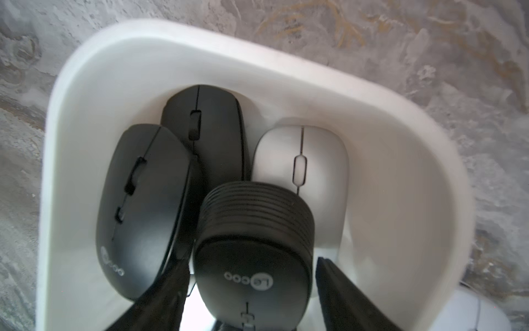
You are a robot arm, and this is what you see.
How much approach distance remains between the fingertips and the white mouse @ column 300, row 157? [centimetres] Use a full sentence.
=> Only counting the approach direction, the white mouse @ column 300, row 157 is forward of the fingertip plane by 3.1 cm.
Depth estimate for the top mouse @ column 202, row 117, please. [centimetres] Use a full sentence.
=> Along the camera's viewing axis, the top mouse @ column 202, row 117 is 10.6 cm out.
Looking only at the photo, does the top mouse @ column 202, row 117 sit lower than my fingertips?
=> No.
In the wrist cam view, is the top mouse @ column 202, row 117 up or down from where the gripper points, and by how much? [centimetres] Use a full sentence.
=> For the arm to point straight at the top mouse @ column 202, row 117, its up/down shift in the gripper's own frame is 6.2 cm up.
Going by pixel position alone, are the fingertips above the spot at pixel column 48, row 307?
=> Yes.
